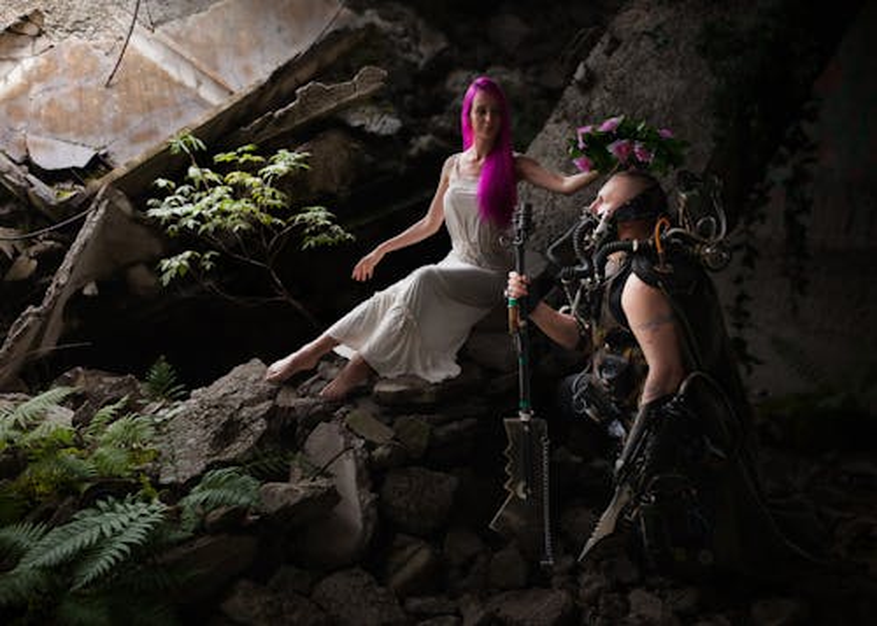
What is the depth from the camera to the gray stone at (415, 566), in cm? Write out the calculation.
Edge pixels: (403, 535), (403, 597)
Physical span across the line of sight ≈ 31.3 cm
Apparent span = 597 - 535 = 62 px
Focal length ≈ 750 px
Distance from the camera = focal length × physical span / apparent span = 750 × 31.3 / 62 = 378.6 cm
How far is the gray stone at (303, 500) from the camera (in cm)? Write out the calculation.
Edge pixels: (256, 505), (339, 500)
Physical span across the line of sight ≈ 40.4 cm
Apparent span = √((339 - 256)² + (505 - 500)²) = 83 px
Distance from the camera = focal length × physical span / apparent span = 750 × 40.4 / 83 = 365.1 cm
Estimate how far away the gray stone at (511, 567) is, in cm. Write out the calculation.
Edge pixels: (509, 546), (509, 589)
Physical span across the line of sight ≈ 21.8 cm
Apparent span = 589 - 546 = 43 px
Distance from the camera = focal length × physical span / apparent span = 750 × 21.8 / 43 = 380.2 cm
